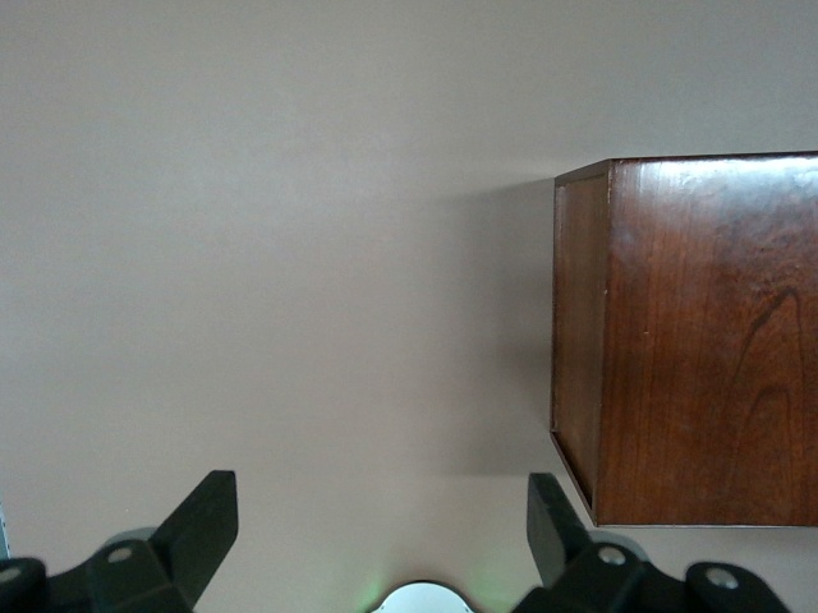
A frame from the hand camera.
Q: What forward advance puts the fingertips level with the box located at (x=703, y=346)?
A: 27.5 cm
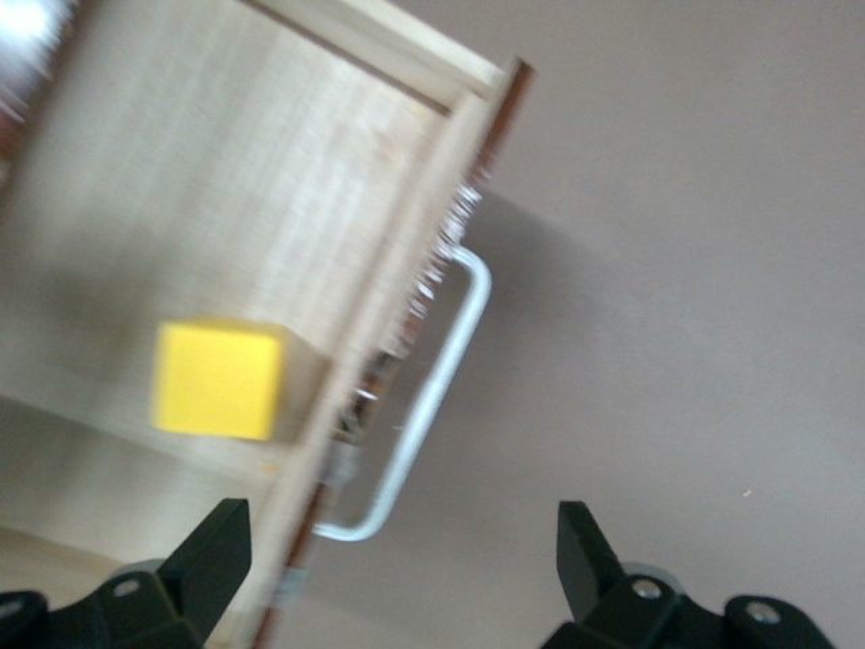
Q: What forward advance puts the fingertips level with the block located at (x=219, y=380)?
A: 7.6 cm
